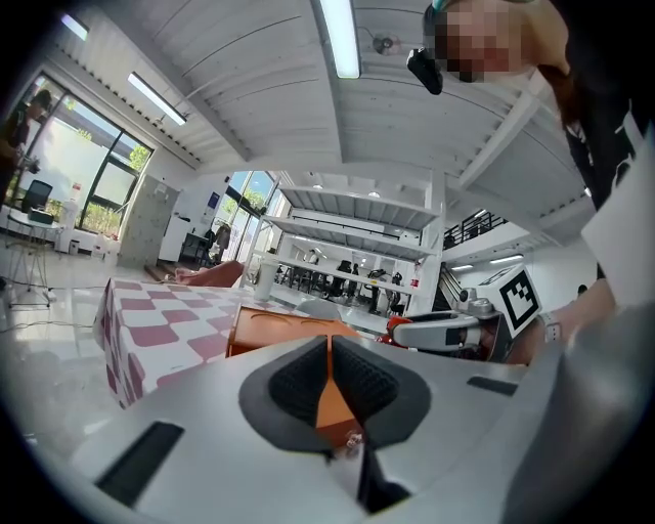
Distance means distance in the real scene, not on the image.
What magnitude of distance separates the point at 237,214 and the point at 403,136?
575.4 cm

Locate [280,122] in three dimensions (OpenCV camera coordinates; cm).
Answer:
(-67.6, -203.8, 175.8)

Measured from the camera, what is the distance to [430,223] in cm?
176.9

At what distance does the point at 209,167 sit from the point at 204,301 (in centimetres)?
428.6

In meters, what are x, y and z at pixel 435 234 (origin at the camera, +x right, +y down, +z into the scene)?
(1.342, -0.327, 1.674)

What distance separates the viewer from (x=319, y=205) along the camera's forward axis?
2044 millimetres

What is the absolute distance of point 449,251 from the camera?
4991 mm

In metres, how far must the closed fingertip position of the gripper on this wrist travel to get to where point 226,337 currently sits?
0.30

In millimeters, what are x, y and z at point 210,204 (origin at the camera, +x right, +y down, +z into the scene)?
(-3454, -1691, 3782)

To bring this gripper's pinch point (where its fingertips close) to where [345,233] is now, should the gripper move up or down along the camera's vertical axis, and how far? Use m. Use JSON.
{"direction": "up", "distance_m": 0.336}

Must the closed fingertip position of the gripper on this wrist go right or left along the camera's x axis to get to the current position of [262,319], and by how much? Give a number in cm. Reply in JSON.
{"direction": "left", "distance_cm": 13.5}

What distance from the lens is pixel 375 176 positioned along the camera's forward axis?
84.52 inches

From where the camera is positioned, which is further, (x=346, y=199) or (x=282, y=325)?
(x=346, y=199)

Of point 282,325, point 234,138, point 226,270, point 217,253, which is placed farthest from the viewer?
point 217,253

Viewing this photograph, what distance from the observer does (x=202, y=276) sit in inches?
53.13

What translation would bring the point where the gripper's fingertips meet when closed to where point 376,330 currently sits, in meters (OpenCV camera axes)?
(0.449, 0.592, 1.229)

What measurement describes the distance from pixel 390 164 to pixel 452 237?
492.9cm

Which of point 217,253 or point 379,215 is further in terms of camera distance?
point 217,253

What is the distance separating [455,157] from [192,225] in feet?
18.97

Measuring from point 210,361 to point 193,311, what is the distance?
0.21 m

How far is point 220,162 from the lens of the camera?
2.81m

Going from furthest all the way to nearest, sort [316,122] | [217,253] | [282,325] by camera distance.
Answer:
[217,253], [316,122], [282,325]

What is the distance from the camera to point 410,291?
4.464 ft

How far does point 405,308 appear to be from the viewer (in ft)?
6.18

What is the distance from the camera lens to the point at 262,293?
25.72 inches

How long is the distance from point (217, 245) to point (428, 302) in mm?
5751

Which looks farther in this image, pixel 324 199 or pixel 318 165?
pixel 318 165
